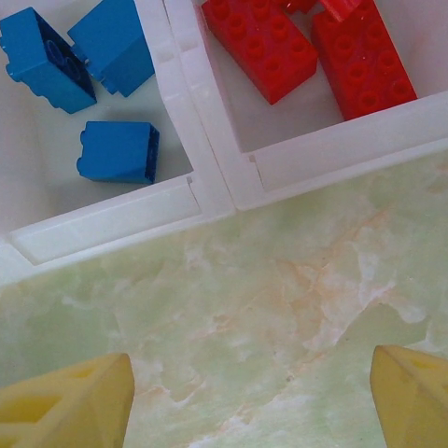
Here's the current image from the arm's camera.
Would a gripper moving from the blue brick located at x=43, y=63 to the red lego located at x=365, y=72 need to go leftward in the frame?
No.

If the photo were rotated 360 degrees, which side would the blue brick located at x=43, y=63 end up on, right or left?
Left.

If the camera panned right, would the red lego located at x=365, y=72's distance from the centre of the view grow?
No.

